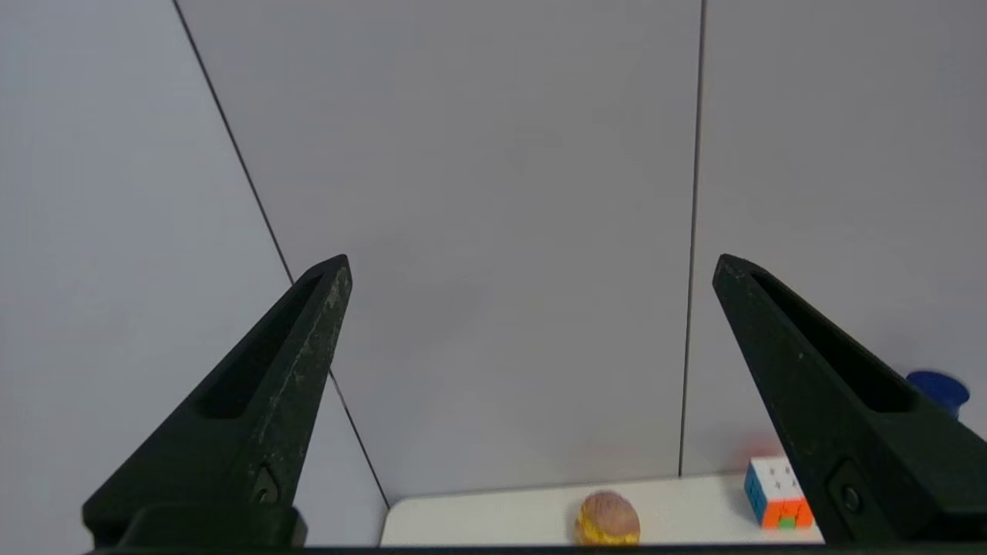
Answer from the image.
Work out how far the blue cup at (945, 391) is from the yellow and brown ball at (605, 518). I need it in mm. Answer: roughly 371 millimetres
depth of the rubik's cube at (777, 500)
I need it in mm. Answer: roughly 551 millimetres
